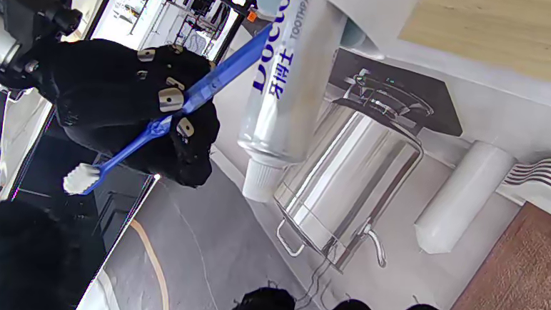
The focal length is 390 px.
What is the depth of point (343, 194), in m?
0.678
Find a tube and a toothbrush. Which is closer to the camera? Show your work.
Tube: pixel (303, 42), depth ~ 17.3 cm
Toothbrush: pixel (84, 178), depth ~ 29.3 cm
Compare the depths: 17.3 < 29.3
Closer: tube
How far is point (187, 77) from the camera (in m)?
0.292
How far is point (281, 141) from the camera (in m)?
0.176
